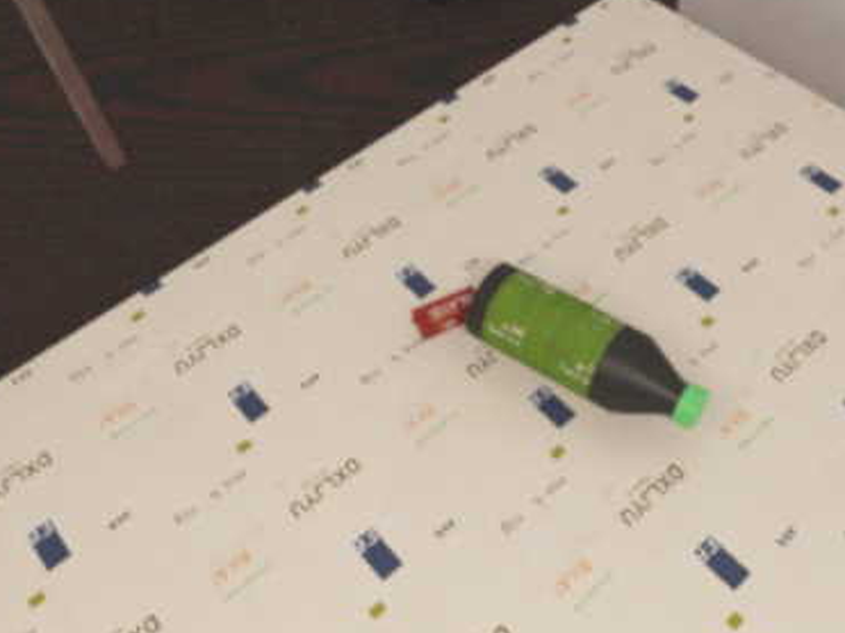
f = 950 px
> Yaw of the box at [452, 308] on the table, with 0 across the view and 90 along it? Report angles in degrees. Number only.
22
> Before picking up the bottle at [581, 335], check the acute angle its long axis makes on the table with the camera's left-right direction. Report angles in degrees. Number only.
38
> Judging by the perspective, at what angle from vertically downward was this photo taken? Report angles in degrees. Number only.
36
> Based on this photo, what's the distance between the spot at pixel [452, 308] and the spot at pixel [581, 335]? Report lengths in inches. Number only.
4.6
